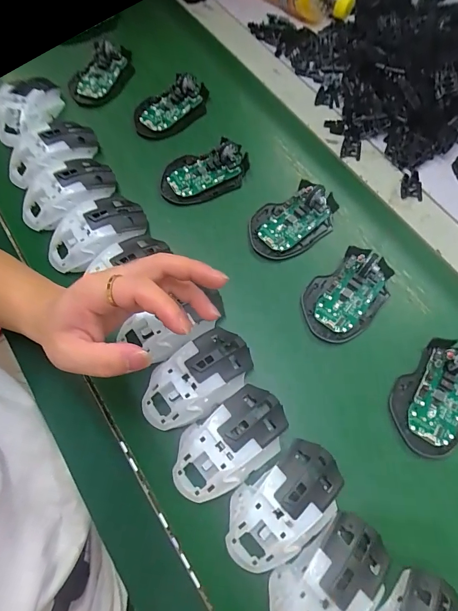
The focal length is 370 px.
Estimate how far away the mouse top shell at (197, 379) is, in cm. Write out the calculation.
Opposite edges: (145, 419), (244, 342)
Actual size ≈ 12.1 cm
Size in pixels = √((244 - 145)² + (419 - 342)²) = 125 px
Distance = focal length × actual size / size in pixels = 370 × 12.1 / 125 = 35.8 cm
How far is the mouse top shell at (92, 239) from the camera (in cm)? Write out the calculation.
Opposite edges: (49, 262), (140, 206)
Actual size ≈ 12.2 cm
Size in pixels = √((140 - 49)² + (262 - 206)²) = 107 px
Distance = focal length × actual size / size in pixels = 370 × 12.2 / 107 = 42.2 cm
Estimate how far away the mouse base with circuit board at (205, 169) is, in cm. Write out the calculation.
Opposite edges: (161, 195), (248, 155)
Actual size ≈ 12.1 cm
Size in pixels = √((248 - 161)² + (195 - 155)²) = 96 px
Distance = focal length × actual size / size in pixels = 370 × 12.1 / 96 = 46.6 cm
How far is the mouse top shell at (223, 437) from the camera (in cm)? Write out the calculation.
Opposite edges: (174, 484), (282, 405)
Actual size ≈ 12.2 cm
Size in pixels = √((282 - 174)² + (484 - 405)²) = 134 px
Distance = focal length × actual size / size in pixels = 370 × 12.2 / 134 = 33.7 cm
